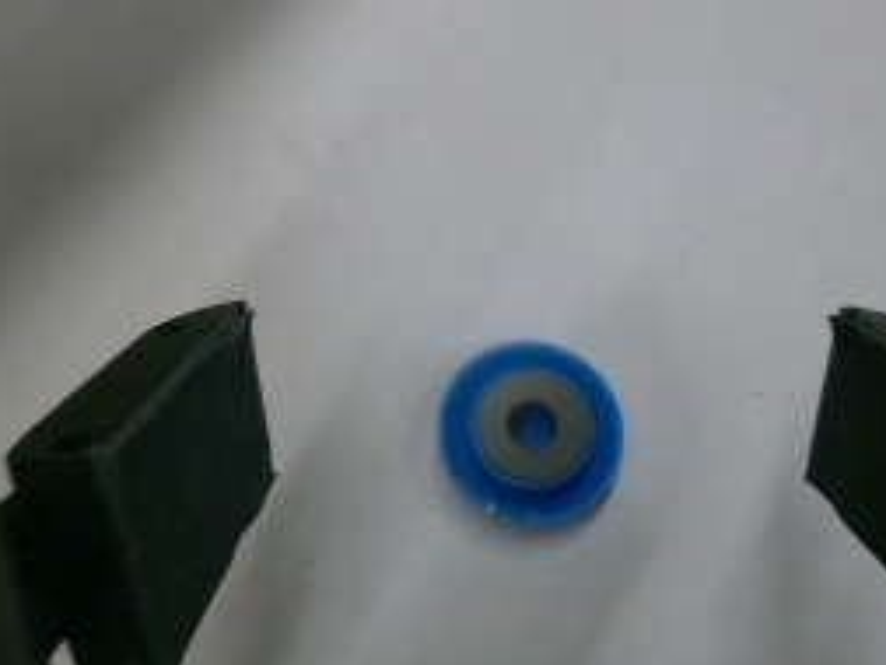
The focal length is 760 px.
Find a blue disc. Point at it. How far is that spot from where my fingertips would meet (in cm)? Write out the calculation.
Where the fingertips would meet: pixel (530, 387), depth ≈ 10.8 cm
Blue disc: pixel (530, 411), depth ≈ 12.3 cm
Forward = object depth − fingertip depth = 12.3 − 10.8 = 1.5 cm
Right of the fingertips ≈ 0.1 cm
Down from the fingertips ≈ 0.3 cm
Straight-line distance = √(forward² + right² + down²) = √(1.5² + 0.1² + 0.3²) = 1.5 cm
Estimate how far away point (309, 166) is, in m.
0.14
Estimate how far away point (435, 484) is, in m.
0.12
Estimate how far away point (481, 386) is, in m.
0.12
